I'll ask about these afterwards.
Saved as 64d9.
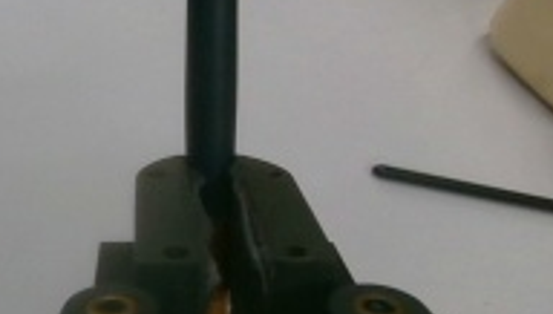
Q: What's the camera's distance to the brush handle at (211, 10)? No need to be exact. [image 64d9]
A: 88 mm.
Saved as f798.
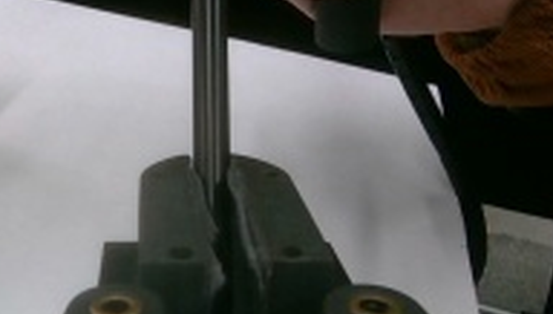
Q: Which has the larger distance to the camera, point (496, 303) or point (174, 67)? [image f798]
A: Point (496, 303).
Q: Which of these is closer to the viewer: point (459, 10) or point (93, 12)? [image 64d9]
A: Point (93, 12).
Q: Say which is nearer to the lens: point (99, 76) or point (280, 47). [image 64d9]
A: Point (99, 76).
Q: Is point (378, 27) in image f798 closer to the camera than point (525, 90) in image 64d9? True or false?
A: True.
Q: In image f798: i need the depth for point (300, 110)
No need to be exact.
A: 425 mm.
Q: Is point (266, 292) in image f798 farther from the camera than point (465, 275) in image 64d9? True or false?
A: False.
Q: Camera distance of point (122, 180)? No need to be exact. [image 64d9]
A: 239 mm.
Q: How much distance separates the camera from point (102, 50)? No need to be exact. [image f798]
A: 436 mm.
